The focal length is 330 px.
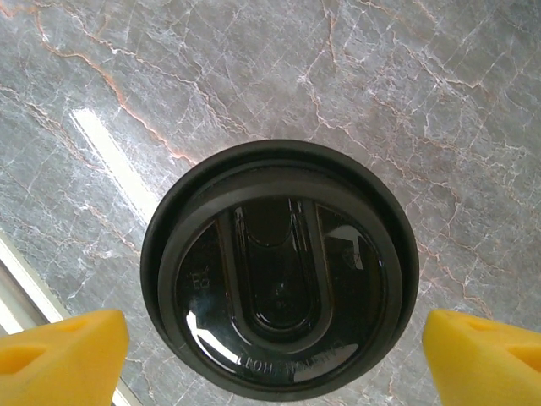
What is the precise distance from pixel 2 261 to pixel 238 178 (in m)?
0.196

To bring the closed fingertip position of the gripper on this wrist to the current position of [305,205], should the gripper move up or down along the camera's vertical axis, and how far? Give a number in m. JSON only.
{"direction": "up", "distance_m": 0.034}

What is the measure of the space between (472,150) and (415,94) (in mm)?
47

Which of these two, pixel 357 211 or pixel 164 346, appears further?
pixel 164 346

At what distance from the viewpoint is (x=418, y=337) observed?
0.685 feet

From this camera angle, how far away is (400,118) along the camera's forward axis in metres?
0.190

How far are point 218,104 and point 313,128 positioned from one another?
0.056 meters

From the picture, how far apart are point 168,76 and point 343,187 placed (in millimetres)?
142

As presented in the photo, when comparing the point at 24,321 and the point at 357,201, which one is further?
the point at 24,321

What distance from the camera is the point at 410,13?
0.182m

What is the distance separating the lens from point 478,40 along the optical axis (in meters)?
0.183

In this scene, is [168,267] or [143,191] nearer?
[168,267]

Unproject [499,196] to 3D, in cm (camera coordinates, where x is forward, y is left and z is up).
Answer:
(19.5, -13.4, 0.2)

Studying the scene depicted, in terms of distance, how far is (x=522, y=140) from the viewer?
7.51 inches

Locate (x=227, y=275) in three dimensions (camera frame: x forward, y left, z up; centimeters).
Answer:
(9.8, 1.4, -2.2)

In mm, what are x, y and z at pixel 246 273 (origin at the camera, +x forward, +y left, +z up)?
(99, 8, -22)

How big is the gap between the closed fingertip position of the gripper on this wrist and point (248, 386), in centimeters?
3.4

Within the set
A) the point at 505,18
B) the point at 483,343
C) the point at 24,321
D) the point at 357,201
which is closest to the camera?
the point at 483,343

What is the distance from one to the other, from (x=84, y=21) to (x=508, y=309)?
1.004 feet

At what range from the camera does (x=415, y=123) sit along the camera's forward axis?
19.0 centimetres

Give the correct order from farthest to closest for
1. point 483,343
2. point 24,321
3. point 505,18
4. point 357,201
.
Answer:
point 24,321 > point 505,18 > point 357,201 > point 483,343

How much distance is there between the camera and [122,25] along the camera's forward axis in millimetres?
185

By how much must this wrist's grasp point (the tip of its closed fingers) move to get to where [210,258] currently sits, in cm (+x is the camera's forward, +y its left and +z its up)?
(0.4, 1.9, 1.8)

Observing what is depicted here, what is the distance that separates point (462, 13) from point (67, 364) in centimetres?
23.2

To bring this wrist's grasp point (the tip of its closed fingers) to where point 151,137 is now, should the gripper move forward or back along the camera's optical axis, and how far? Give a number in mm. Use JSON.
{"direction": "forward", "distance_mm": 100}

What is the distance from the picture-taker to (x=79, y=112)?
7.56 inches

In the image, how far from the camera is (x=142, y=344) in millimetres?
212
